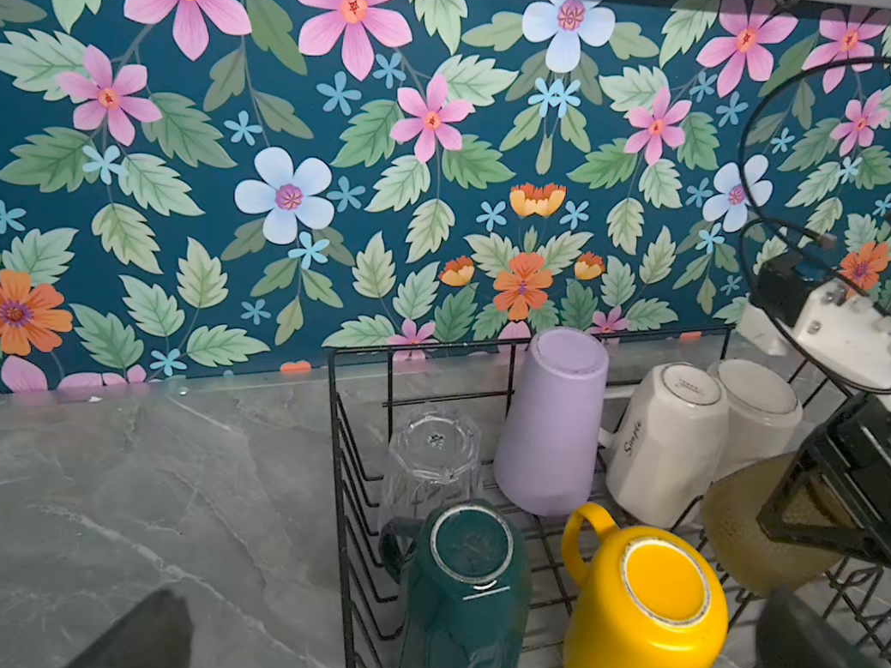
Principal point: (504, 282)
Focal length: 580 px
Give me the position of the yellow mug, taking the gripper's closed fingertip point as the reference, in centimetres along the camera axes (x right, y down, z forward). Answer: (9.1, 11.8, 21.8)
